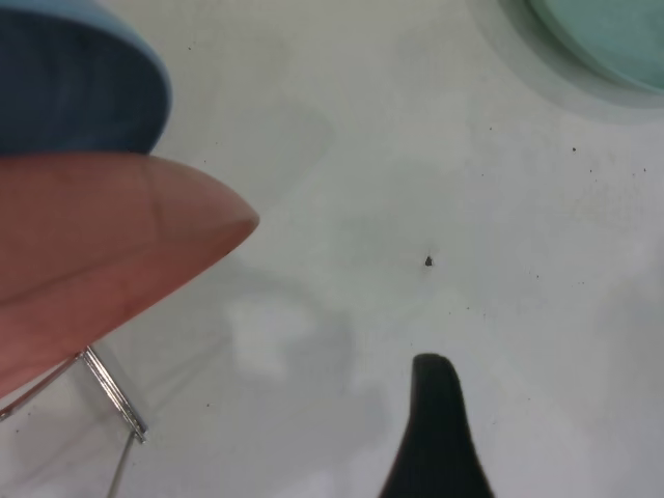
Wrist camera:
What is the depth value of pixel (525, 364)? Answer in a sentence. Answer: Its depth is about 319 millimeters.
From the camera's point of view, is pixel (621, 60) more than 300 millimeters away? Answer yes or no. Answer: Yes
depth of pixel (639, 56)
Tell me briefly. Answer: Roughly 358 millimeters from the viewpoint.
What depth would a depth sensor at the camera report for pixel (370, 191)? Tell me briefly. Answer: Approximately 300 millimeters.
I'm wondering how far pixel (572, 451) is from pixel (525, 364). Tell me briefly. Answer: roughly 51 millimeters
